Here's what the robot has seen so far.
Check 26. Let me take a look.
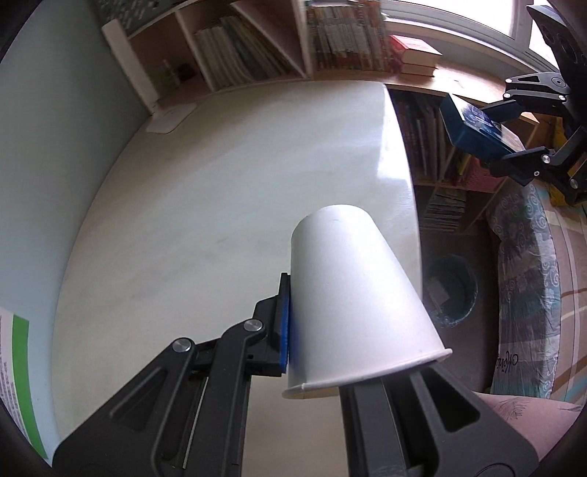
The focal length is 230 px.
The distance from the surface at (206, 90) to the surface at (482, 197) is 112.8 centimetres.
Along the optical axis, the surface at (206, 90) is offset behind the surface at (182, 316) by 29.1 centimetres.
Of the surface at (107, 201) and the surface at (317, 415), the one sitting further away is the surface at (107, 201).
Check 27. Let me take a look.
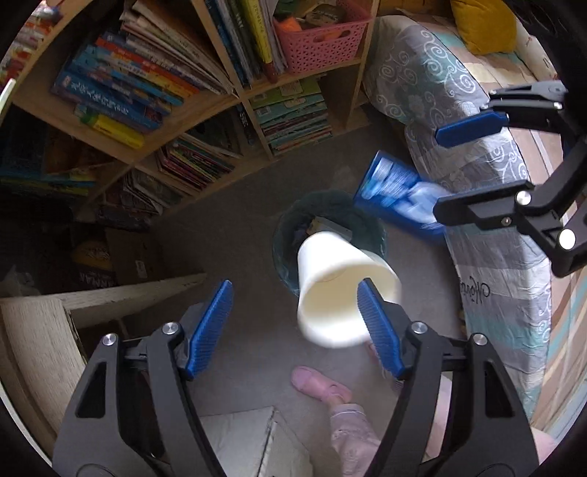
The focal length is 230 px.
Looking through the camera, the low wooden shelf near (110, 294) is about 30.3 centimetres away.
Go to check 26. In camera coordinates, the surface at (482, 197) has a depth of 72.2 centimetres.
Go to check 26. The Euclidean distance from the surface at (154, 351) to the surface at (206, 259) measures 14.4 centimetres.
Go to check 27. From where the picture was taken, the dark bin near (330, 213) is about 60.4 centimetres away.
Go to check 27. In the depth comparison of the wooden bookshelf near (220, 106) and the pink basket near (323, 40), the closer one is the pink basket.
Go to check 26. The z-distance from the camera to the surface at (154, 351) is 21.5 centimetres.
